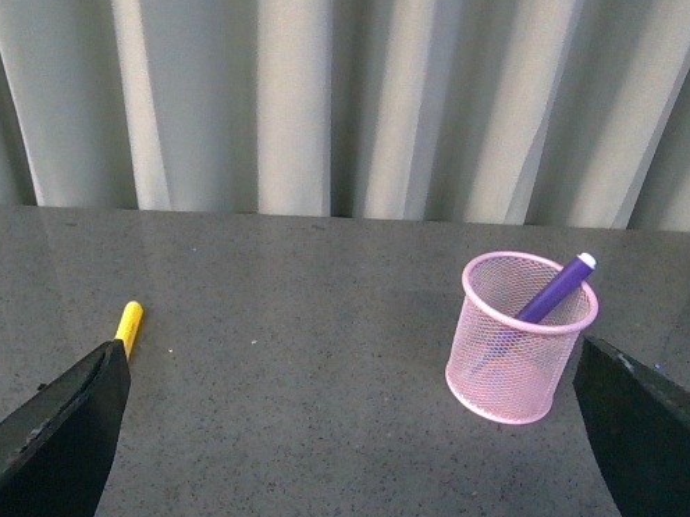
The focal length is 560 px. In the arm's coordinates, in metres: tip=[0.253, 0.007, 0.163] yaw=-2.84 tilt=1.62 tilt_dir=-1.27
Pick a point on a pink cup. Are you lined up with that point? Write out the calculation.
Pink cup: pixel (507, 362)
Where the gripper would land if lowered straight down: below the image
Offset right in the image ≈ 0.141 m
Offset up in the image ≈ 0.219 m
Image right, in the arm's axes = (cos(yaw), sin(yaw)) = (cos(-2.84), sin(-2.84)) = (-0.955, -0.297)
Image up, in the arm's axes = (-sin(yaw), cos(yaw)) = (0.297, -0.955)
Move = offset right * image right + offset up * image up = 0.141 * (-0.955, -0.297) + 0.219 * (0.297, -0.955) = (-0.070, -0.251) m
Goal = tip + move = (0.253, 0.007) + (-0.070, -0.251) = (0.183, -0.244) m
Distance to move = sqrt((-0.070)^2 + (-0.251)^2) = 0.261 m
Lined up (within 0.02 m)? 0.261 >= 0.02, so no
